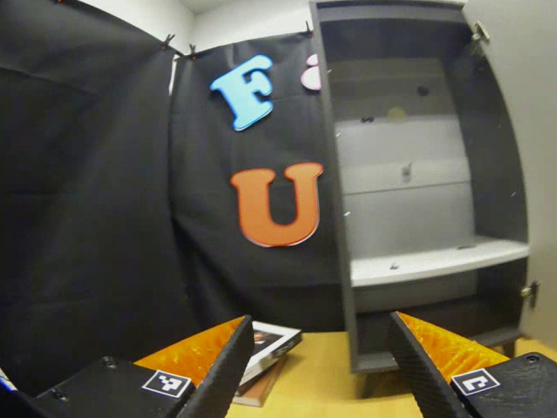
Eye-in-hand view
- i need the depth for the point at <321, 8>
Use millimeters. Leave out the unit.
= 436
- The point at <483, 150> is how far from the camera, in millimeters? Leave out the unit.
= 491
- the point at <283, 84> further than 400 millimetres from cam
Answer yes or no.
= Yes
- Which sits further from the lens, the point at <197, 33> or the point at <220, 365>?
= point at <197, 33>
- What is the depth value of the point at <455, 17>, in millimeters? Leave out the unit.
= 368
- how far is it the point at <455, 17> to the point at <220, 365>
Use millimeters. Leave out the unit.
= 764
